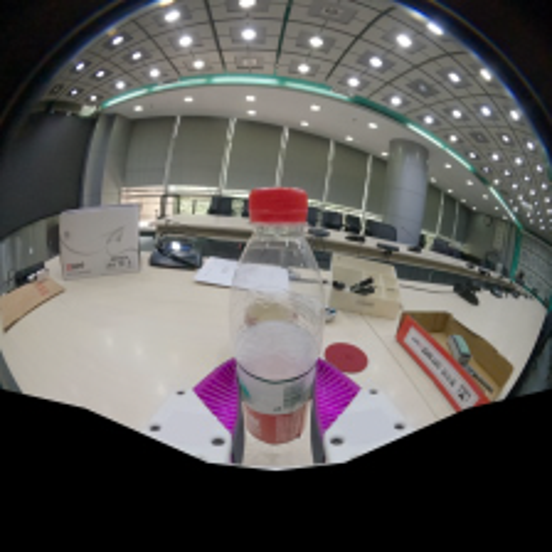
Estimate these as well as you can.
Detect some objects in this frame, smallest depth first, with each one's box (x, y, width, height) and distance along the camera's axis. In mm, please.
- red round coaster: [325, 343, 45, 29]; 372 mm
- beige storage box: [330, 254, 72, 66]; 534 mm
- black conference phone: [150, 234, 52, 35]; 728 mm
- black office chair: [365, 219, 32, 23]; 3351 mm
- black office chair: [431, 237, 20, 19]; 3415 mm
- black office chair: [207, 195, 25, 22]; 4292 mm
- black office chair: [308, 207, 12, 20]; 4853 mm
- black office chair: [323, 212, 20, 17]; 5406 mm
- black office chair: [345, 214, 17, 20]; 5546 mm

